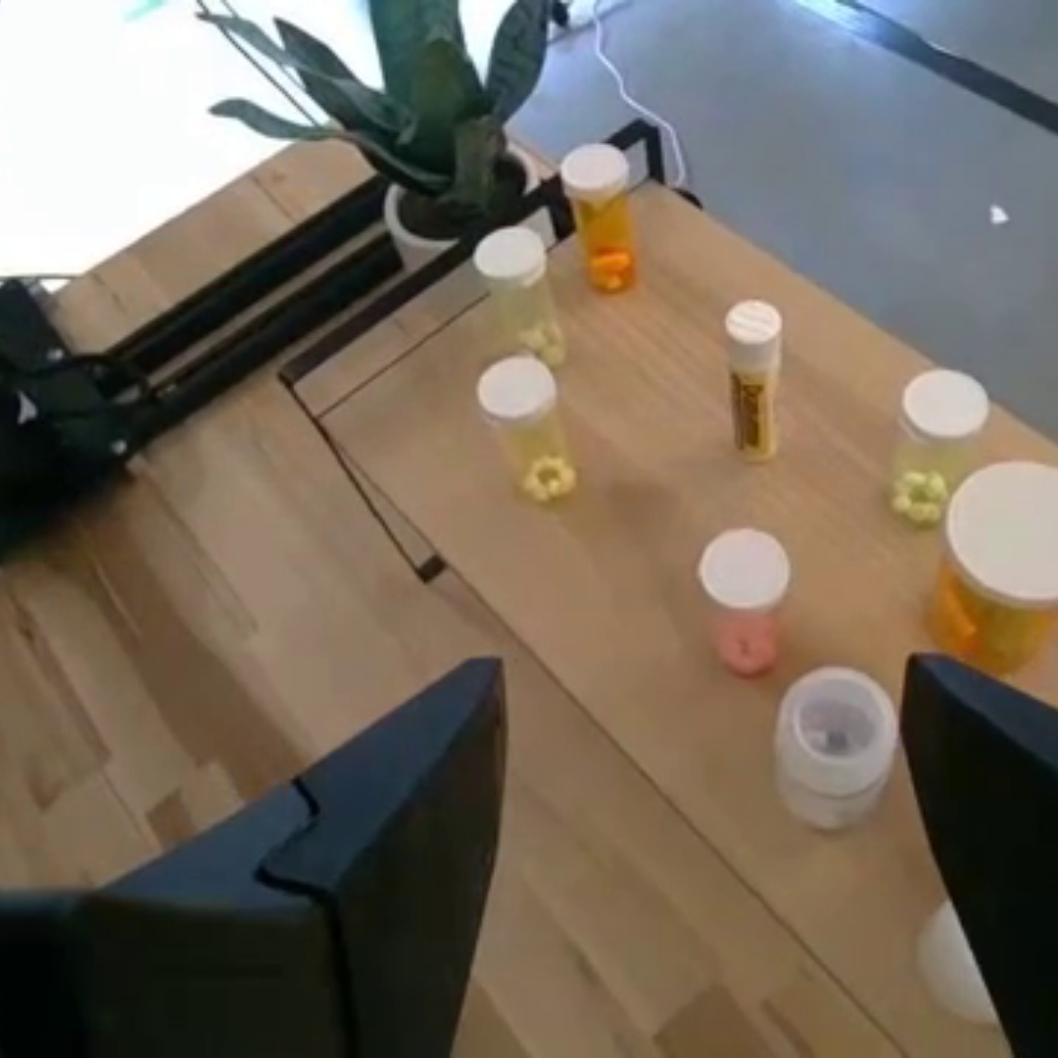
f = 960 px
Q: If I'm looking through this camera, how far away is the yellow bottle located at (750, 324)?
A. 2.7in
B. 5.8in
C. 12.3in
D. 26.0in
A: C. 12.3in
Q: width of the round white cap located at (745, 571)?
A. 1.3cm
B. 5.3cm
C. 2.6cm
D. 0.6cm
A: C. 2.6cm
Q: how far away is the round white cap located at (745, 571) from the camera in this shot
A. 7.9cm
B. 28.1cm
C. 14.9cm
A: B. 28.1cm
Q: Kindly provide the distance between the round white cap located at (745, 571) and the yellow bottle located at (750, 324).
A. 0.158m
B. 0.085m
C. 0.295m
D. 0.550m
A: B. 0.085m
